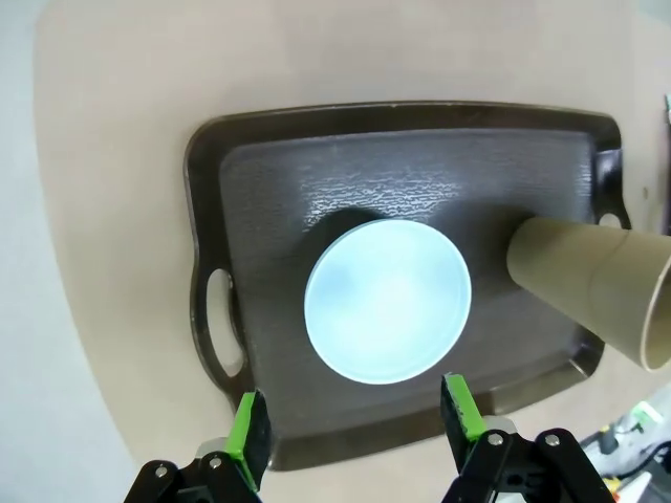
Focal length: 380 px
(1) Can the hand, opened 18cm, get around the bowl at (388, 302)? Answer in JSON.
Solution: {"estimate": true}
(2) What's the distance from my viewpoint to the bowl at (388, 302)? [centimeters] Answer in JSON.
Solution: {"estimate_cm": 27.9}
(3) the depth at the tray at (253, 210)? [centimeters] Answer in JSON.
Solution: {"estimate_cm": 26.2}
